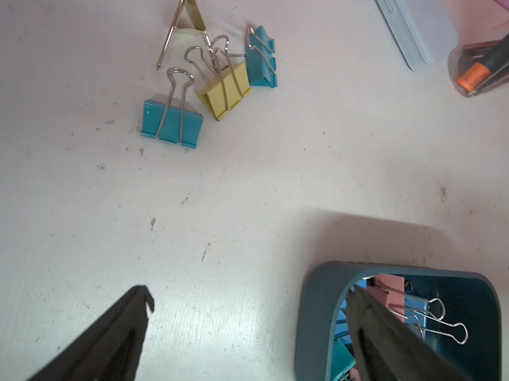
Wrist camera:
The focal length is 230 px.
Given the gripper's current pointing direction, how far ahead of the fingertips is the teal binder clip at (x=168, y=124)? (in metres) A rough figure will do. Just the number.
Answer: 0.14
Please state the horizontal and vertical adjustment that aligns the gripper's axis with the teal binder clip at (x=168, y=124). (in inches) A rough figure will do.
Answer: left 3, up 1
